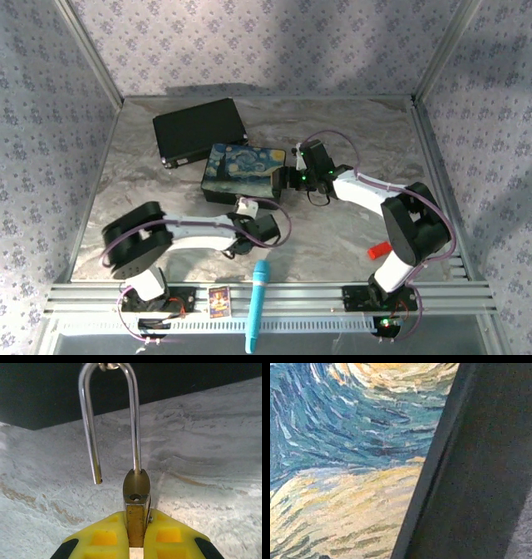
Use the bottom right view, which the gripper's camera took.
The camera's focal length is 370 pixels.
The distance between the camera and the surface at <396, 551> comes out to 0.075 m.
The scene depth at the Starry Night painted box at <282, 473> is 0.099 m.
The surface at <335, 523> has a depth from the camera of 0.086 m.
